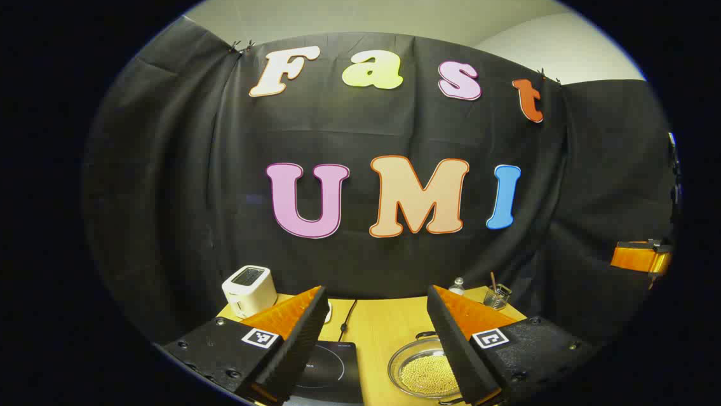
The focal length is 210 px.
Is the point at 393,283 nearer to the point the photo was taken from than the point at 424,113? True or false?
False

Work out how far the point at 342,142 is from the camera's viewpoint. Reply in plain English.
From where the picture was taken, the point at 342,142 is about 64.5 cm away.

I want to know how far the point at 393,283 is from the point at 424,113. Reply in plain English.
The actual distance between the point at 393,283 and the point at 424,113 is close to 71.3 cm.

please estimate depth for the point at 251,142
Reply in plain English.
In this image, the depth of the point at 251,142 is roughly 66.3 cm.

